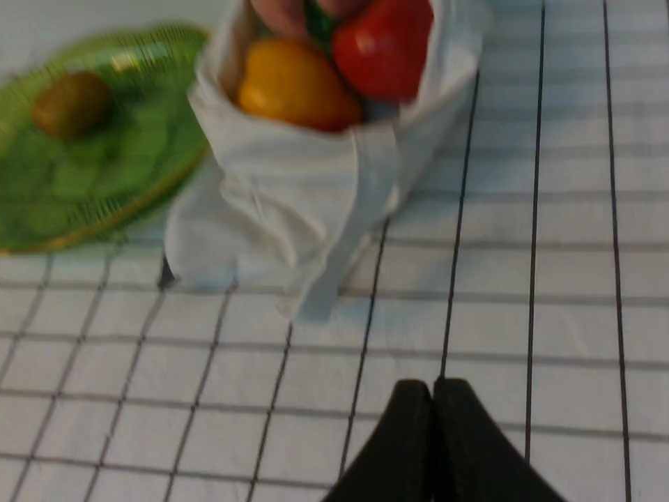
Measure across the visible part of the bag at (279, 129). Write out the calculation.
Physical span ~ 15.5 cm
Endpoints: (191, 106), (423, 168)
Apparent span = sqrt((423 - 191)**2 + (168 - 106)**2) = 240 px
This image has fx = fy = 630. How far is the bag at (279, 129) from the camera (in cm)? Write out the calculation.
Distance = focal length * physical span / apparent span = 630 * 15.5 / 240 = 40.7 cm
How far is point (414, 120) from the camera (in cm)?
38.2
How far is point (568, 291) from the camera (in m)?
0.374
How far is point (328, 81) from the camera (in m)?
0.415
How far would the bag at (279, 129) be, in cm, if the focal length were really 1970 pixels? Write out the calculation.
Distance = focal length * physical span / apparent span = 1970 * 15.5 / 240 = 127.2 cm
